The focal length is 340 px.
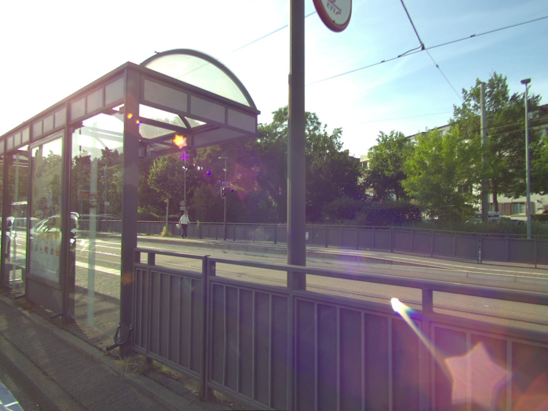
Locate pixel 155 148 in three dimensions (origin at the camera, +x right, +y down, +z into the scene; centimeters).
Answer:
(-208, -96, 587)

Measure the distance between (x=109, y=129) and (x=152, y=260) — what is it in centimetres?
865

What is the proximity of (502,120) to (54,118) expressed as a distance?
41458mm

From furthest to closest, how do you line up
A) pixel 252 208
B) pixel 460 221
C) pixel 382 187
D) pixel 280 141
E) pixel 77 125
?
pixel 252 208
pixel 382 187
pixel 460 221
pixel 77 125
pixel 280 141

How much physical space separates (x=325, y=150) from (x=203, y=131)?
120 feet

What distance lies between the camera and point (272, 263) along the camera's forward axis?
1172 cm

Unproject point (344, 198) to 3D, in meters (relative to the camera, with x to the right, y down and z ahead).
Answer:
(5.88, -0.60, 29.11)

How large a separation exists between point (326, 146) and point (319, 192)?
939 centimetres

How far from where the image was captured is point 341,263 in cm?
1147

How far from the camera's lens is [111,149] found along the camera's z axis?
696 cm

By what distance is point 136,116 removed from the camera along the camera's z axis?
9.96ft

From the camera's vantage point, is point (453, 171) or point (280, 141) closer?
point (280, 141)

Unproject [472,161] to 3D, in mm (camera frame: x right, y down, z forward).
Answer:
(13295, -2847, 23755)

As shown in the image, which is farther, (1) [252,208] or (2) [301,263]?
(1) [252,208]

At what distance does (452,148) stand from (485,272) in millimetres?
16909

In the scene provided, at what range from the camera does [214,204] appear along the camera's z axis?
31.1 meters

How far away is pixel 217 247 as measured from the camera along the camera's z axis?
1532 cm

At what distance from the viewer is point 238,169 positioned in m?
28.0

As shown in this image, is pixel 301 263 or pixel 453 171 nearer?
pixel 301 263

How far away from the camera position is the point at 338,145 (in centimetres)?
4235

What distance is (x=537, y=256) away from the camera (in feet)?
35.3

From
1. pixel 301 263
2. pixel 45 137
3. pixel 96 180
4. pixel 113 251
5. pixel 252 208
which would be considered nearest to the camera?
pixel 96 180

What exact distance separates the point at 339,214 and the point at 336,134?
18127mm
